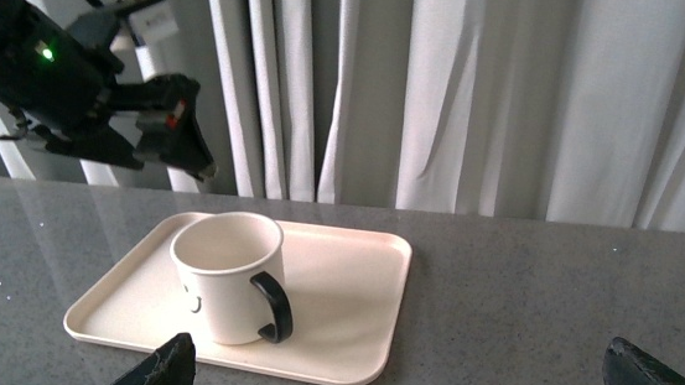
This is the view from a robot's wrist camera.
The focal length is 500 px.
[request] how far to the mug from the fingertips
I need it in inches. A rough figure will do.
[reply] approx. 15 inches
